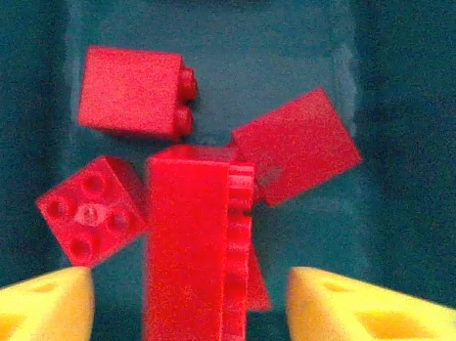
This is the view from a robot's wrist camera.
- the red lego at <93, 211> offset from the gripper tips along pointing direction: 4 cm
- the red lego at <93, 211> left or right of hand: left
